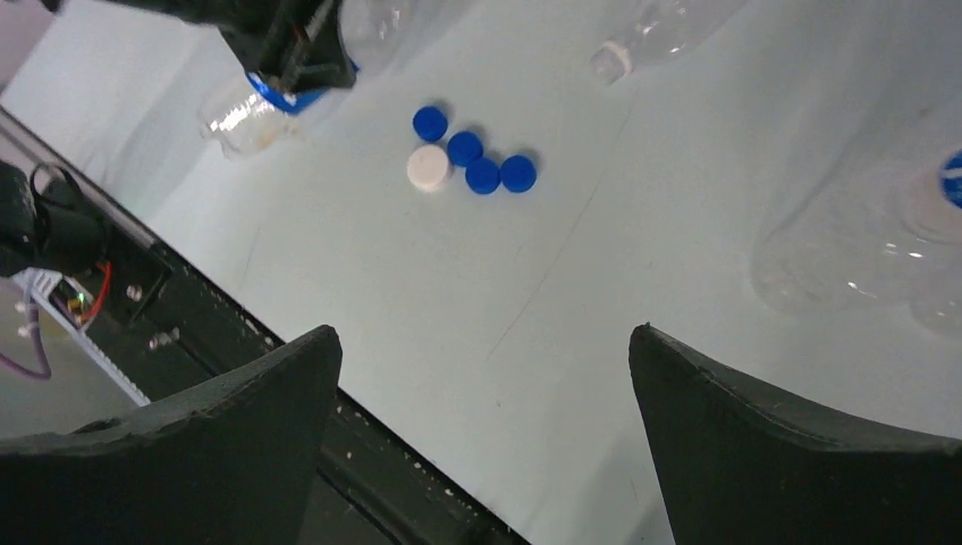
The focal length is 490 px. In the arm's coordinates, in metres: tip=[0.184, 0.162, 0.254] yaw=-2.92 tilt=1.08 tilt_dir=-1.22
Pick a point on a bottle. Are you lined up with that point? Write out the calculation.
Bottle: at (673, 23)
Going straight down, the gripper lands at: (560, 349)
Offset right in the picture: about 0.098 m
Offset up in the picture: about 0.243 m
Picture right, in the arm's axes = (cos(yaw), sin(yaw)) = (cos(-2.92), sin(-2.92)) = (-0.976, -0.220)
Picture up, in the arm's axes = (-sin(yaw), cos(yaw)) = (0.220, -0.976)
Move = offset right * picture right + offset up * picture up = 0.098 * (-0.976, -0.220) + 0.243 * (0.220, -0.976) = (-0.042, -0.259) m
Target = tip + move = (0.184, 0.162) + (-0.042, -0.259) = (0.142, -0.097) m
Distance to move = sqrt((-0.042)^2 + (-0.259)^2) = 0.262 m
Lined up (within 0.02 m)? 0.262 >= 0.02, so no
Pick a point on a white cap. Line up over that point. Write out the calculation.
White cap: at (429, 165)
Going straight down, the gripper lands at: (560, 349)
Offset right in the picture: about -0.108 m
Offset up in the picture: about 0.160 m
Picture right, in the arm's axes = (cos(yaw), sin(yaw)) = (cos(-2.92), sin(-2.92)) = (-0.976, -0.220)
Picture up, in the arm's axes = (-sin(yaw), cos(yaw)) = (0.220, -0.976)
Move = offset right * picture right + offset up * picture up = -0.108 * (-0.976, -0.220) + 0.160 * (0.220, -0.976) = (0.141, -0.132) m
Target = tip + move = (0.184, 0.162) + (0.141, -0.132) = (0.325, 0.030) m
Distance to move = sqrt(0.141^2 + (-0.132)^2) = 0.193 m
Already lined up (within 0.02 m)? 0.193 >= 0.02, so no
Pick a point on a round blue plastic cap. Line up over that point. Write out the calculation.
Round blue plastic cap: at (482, 175)
Going straight down, the gripper lands at: (560, 349)
Offset right in the picture: about -0.060 m
Offset up in the picture: about 0.147 m
Picture right, in the arm's axes = (cos(yaw), sin(yaw)) = (cos(-2.92), sin(-2.92)) = (-0.976, -0.220)
Picture up, in the arm's axes = (-sin(yaw), cos(yaw)) = (0.220, -0.976)
Move = offset right * picture right + offset up * picture up = -0.060 * (-0.976, -0.220) + 0.147 * (0.220, -0.976) = (0.091, -0.130) m
Target = tip + move = (0.184, 0.162) + (0.091, -0.130) = (0.275, 0.032) m
Distance to move = sqrt(0.091^2 + (-0.130)^2) = 0.159 m
Already lined up (within 0.02 m)? 0.159 >= 0.02, so no
